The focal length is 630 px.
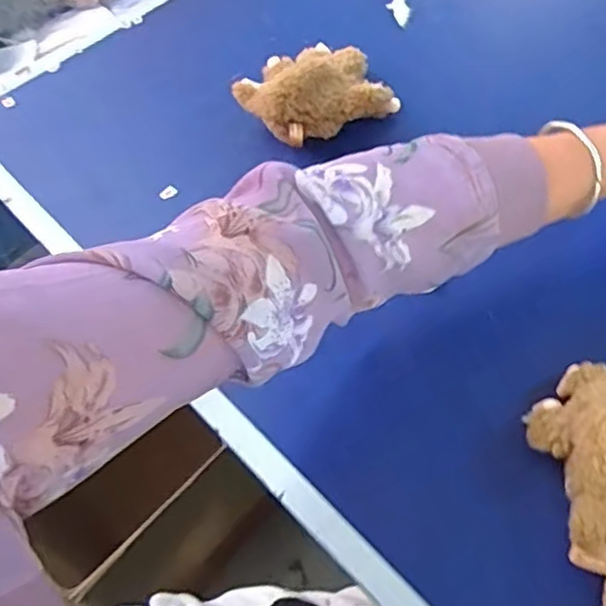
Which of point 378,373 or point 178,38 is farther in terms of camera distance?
point 178,38

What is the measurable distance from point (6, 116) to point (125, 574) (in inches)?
18.22

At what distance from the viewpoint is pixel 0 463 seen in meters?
0.23

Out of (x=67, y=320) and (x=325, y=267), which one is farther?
(x=325, y=267)

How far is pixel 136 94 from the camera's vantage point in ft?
2.17

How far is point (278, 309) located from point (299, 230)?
42mm

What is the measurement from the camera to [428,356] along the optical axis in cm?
45.9

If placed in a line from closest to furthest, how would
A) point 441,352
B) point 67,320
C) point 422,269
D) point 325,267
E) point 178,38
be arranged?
point 67,320, point 325,267, point 422,269, point 441,352, point 178,38

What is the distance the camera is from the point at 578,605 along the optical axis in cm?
36.0

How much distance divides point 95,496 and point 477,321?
1.442 ft

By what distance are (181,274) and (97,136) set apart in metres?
0.43

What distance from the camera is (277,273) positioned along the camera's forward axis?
31.6 cm

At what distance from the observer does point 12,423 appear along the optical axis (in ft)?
0.78

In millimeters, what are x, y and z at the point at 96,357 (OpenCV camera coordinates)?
(-72, 19, 253)

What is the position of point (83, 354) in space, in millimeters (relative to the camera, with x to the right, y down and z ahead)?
(-76, 17, 250)

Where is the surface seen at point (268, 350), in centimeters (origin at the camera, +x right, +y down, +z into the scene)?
(-1.4, 2.1, 31.4)

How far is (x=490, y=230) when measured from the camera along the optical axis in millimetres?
362

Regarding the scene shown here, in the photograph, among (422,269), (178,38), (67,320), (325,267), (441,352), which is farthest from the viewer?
(178,38)

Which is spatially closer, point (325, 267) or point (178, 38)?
point (325, 267)

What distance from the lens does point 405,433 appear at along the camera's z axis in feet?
1.47

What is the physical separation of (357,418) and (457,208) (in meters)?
0.18

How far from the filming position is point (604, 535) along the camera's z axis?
0.34 m

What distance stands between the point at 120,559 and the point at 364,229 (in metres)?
0.51
